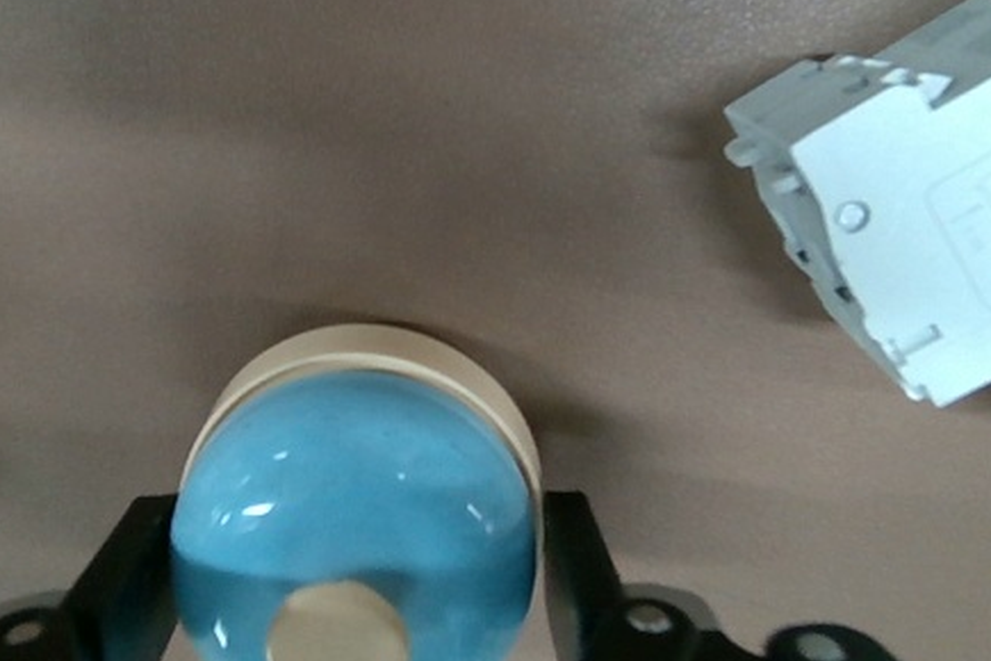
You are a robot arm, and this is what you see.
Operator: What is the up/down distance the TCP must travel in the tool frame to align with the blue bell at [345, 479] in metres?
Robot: up: 0.024 m
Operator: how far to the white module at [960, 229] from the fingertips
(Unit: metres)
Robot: 0.111 m
